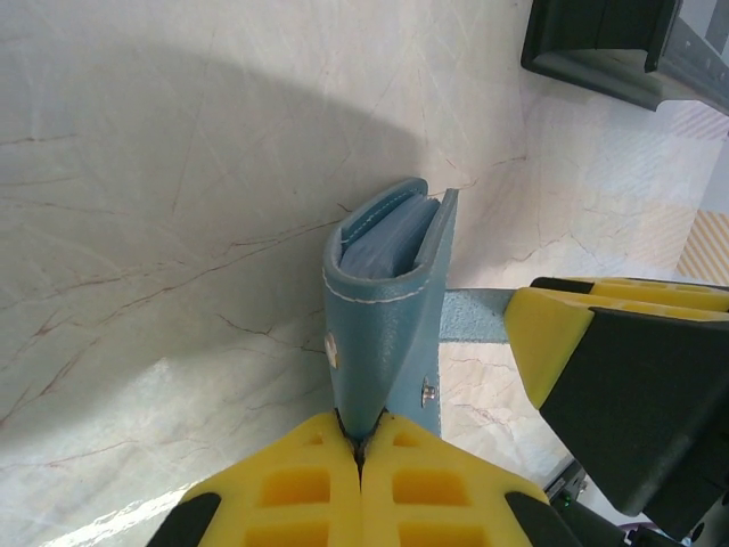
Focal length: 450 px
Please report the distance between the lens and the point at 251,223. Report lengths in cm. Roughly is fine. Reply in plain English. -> Looks like 10 centimeters.
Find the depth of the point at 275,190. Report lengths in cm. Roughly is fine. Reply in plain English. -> I'd estimate 10 centimeters.
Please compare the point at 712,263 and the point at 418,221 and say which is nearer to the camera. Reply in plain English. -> The point at 418,221 is in front.
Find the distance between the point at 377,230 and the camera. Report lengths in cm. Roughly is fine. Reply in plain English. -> It's 11 centimeters away.
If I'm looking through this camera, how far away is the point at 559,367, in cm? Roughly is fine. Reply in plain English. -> Roughly 13 centimeters.
